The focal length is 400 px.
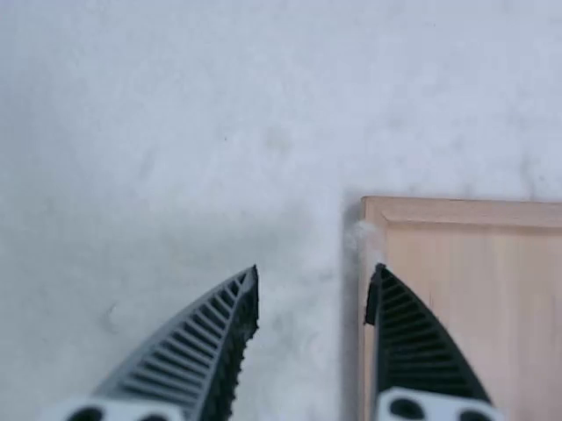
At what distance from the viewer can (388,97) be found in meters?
0.168

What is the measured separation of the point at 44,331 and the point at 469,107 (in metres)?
0.191

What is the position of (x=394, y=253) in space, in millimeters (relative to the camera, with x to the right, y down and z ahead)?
(45, 16, 157)

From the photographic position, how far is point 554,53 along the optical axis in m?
0.175

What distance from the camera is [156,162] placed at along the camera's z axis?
0.519 feet

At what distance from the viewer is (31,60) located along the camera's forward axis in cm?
16.0

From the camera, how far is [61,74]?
0.526ft

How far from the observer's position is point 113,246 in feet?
0.502

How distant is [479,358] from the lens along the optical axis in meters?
0.156

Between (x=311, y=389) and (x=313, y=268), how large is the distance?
0.149 feet

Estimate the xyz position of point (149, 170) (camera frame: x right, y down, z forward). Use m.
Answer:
(-0.052, -0.016, 0.158)

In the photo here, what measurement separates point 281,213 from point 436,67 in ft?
0.303

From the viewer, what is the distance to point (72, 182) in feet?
0.509

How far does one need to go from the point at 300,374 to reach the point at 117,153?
11.2 centimetres

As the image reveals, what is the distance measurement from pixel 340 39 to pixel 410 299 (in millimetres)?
115

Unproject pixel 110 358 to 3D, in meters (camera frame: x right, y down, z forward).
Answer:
(-0.063, 0.054, 0.148)

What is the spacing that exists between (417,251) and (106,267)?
0.122 meters

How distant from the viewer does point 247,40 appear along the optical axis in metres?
0.167
